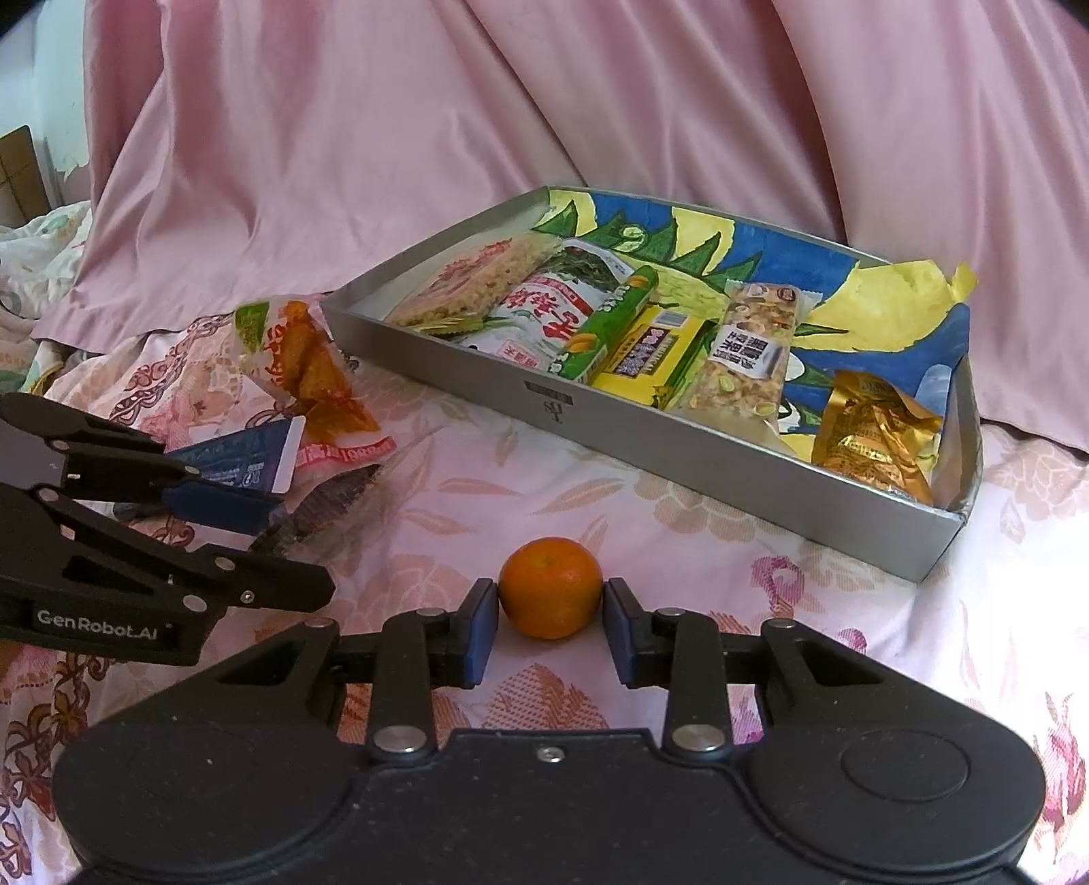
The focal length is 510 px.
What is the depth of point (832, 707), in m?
0.058
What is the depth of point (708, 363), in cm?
20.6
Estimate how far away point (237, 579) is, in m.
0.130
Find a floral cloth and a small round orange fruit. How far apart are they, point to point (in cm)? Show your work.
Floral cloth: pixel (470, 456), depth ≈ 22.7 cm
Small round orange fruit: pixel (550, 582), depth ≈ 13.7 cm
Offset in the image plane ≈ 5.1 cm
Depth offset = 22.7 − 13.7 = 9.0 cm
Distance = √(offset in the image plane² + depth offset²) = √(5.1² + 9.0²) = 10.3 cm
